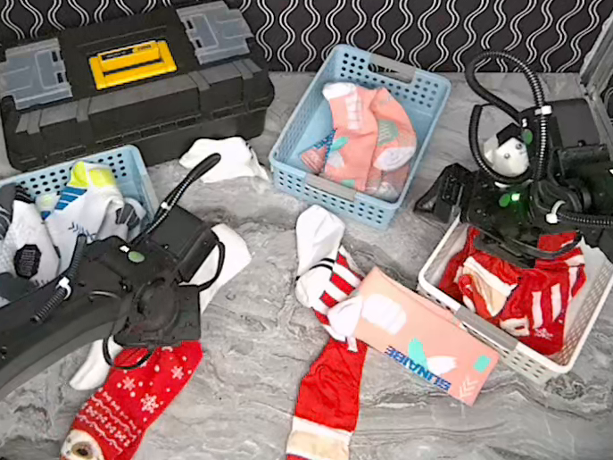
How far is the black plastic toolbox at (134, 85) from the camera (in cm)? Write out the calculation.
True span ~ 21.1 cm
Endpoints: (122, 18), (145, 152)
Span in pixels = sqrt((145 - 122)**2 + (152 - 18)**2) = 136 px
Focal length ~ 670 px
Depth = focal length * true span / span in pixels = 670 * 21.1 / 136 = 103.9 cm
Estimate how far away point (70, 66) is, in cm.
100.0
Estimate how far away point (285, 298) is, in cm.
95.3
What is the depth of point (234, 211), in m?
1.043
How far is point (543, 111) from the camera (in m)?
0.651
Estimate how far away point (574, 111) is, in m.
0.638
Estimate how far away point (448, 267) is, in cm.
96.7
